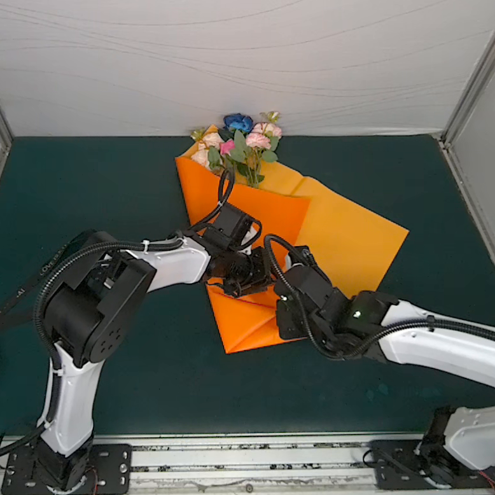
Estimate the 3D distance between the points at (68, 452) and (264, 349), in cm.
38.8
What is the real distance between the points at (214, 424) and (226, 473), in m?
0.074
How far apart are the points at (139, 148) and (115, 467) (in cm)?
72.1
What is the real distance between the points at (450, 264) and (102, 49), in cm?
90.5
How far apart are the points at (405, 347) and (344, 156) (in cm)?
71.3
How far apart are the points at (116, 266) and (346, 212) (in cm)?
68.1
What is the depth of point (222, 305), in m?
0.912
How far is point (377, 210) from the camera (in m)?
1.099
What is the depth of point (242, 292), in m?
0.872
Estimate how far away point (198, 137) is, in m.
1.195
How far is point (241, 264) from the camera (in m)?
0.847
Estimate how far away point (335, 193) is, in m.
1.137
